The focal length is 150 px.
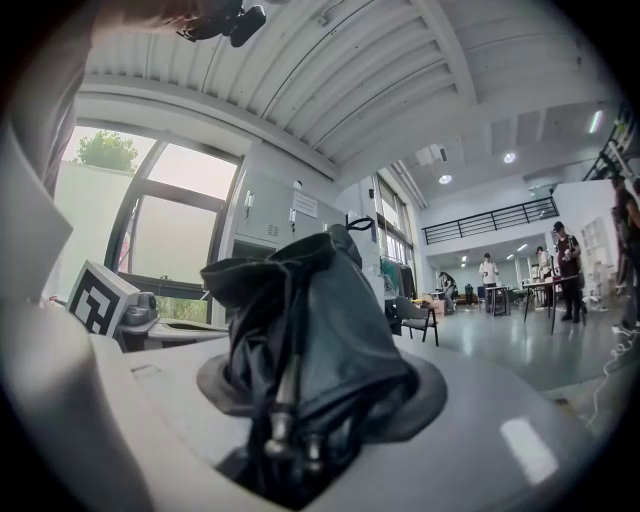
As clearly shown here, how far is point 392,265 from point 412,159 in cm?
380.4

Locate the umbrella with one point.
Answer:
(311, 321)

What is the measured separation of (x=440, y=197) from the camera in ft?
16.058

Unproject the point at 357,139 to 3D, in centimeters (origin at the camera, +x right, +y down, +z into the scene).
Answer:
(45.9, -145.7, 159.3)

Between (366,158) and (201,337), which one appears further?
(366,158)

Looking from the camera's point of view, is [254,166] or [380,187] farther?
[380,187]

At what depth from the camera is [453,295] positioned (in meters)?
4.210

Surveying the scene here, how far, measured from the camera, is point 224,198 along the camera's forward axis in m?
1.354

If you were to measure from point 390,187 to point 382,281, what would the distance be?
4599 millimetres

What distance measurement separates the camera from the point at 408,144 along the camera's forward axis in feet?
4.364

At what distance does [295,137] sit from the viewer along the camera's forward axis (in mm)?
1578

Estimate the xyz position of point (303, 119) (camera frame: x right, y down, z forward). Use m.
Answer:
(-0.195, -1.533, 1.354)

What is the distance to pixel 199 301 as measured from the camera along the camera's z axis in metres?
1.040

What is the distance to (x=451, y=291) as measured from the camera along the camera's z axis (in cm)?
424.9

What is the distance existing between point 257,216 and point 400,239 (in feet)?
14.873

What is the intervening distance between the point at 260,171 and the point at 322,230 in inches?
37.42

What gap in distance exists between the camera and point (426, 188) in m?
4.854
